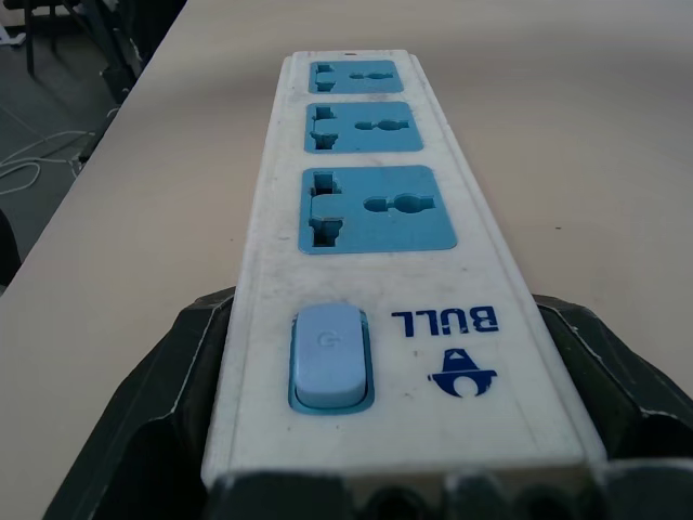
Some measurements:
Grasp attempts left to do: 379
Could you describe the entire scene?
A white, slightly scuffed power strip extends away from the camera between dark gripper jaws, with a pale, plain tabletop around it. Its upper face carries blue fittings and dark blue branding that appears upside down. Beyond the table edge at the upper left, a grey floor with pale cables and some dark objects is visible.

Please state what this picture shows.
The picture shows a white power strip with blue fittings positioned between the dark jaws of a gripper, above a pale tabletop.

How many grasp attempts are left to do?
379 grasp attempts

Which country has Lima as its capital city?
Peru

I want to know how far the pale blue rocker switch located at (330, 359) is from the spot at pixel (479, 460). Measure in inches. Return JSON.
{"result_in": 1.0}

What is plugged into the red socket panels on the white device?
The socket panels are blue rather than red, and nothing is plugged into them.

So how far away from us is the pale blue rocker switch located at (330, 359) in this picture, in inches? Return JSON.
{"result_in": 2.5}

